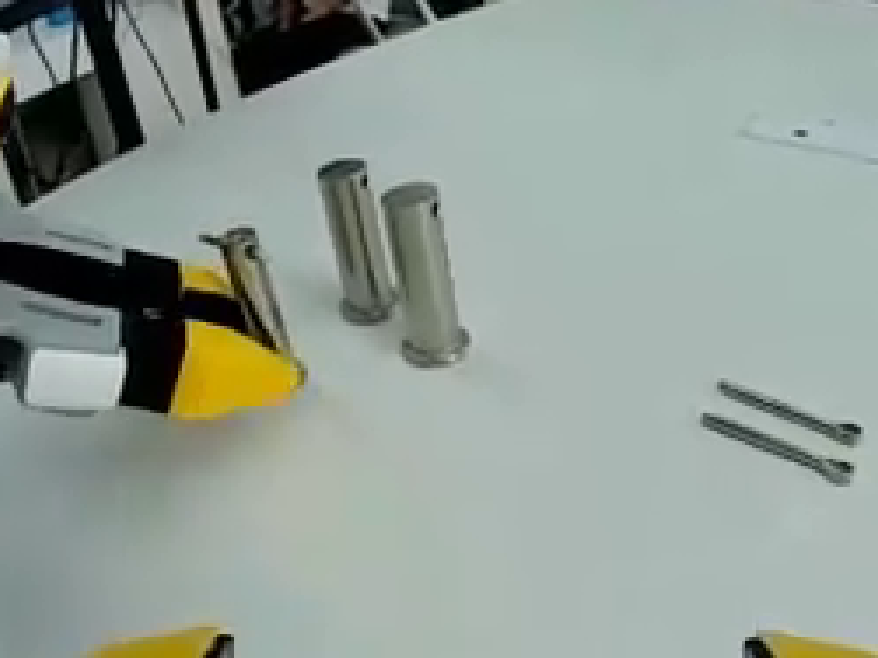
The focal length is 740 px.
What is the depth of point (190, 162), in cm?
51.6
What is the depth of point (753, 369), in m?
0.24
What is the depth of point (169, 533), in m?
0.21
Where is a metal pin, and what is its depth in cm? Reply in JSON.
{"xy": [344, 180], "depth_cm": 27.4}
